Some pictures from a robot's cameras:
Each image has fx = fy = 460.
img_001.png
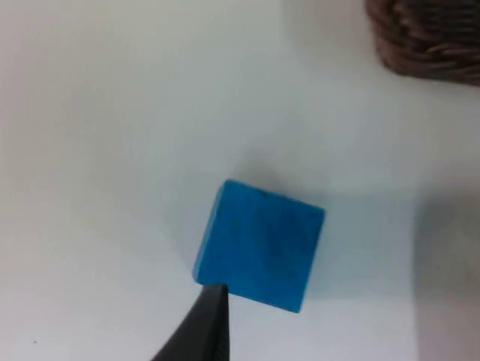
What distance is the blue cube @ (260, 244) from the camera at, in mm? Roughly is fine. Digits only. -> 204
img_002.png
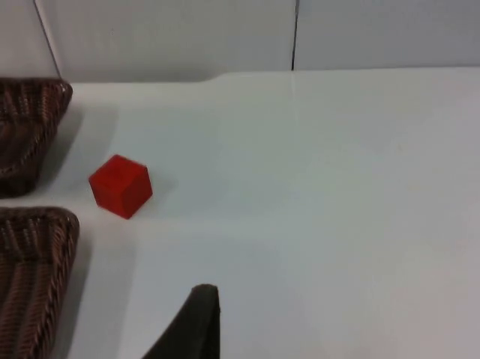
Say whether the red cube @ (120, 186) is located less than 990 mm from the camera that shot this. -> Yes.
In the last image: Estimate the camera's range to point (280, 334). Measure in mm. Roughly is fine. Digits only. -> 450
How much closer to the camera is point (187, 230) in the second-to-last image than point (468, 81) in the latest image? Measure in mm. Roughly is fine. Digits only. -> 494
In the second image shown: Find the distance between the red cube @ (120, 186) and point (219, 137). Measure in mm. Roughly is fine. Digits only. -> 184
